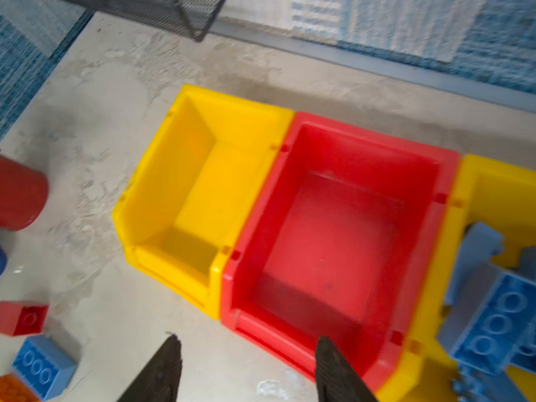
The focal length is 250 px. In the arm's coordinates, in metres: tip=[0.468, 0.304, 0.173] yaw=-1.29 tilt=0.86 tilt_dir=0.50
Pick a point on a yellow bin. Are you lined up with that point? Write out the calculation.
Yellow bin: pixel (525, 189)
Going straight down, the gripper lands at: (282, 337)
Gap right in the picture ≈ 0.162 m
Gap up in the picture ≈ 0.084 m
Picture right, in the arm's axes = (cos(yaw), sin(yaw)) = (cos(-1.29), sin(-1.29)) = (0.277, -0.961)
Picture up, in the arm's axes = (-sin(yaw), cos(yaw)) = (0.961, 0.277)
Move = gap right * picture right + gap up * picture up = 0.162 * (0.277, -0.961) + 0.084 * (0.961, 0.277) = (0.126, -0.132) m
New position = tip + move = (0.468, 0.304) + (0.126, -0.132) = (0.594, 0.172) m
Distance to move = sqrt(0.126^2 + (-0.132)^2) = 0.182 m
Lined up (within 0.02 m)? 0.182 >= 0.02, so no
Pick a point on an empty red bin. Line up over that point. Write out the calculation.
Empty red bin: pixel (337, 234)
Going straight down, the gripper lands at: (282, 337)
Gap right in the picture ≈ 0.054 m
Gap up in the picture ≈ 0.086 m
Picture right, in the arm's axes = (cos(yaw), sin(yaw)) = (cos(-1.29), sin(-1.29)) = (0.277, -0.961)
Picture up, in the arm's axes = (-sin(yaw), cos(yaw)) = (0.961, 0.277)
Move = gap right * picture right + gap up * picture up = 0.054 * (0.277, -0.961) + 0.086 * (0.961, 0.277) = (0.098, -0.028) m
New position = tip + move = (0.468, 0.304) + (0.098, -0.028) = (0.566, 0.276) m
Distance to move = sqrt(0.098^2 + (-0.028)^2) = 0.102 m
Lined up before the move (within 0.02 m)? 0.102 >= 0.02, so no
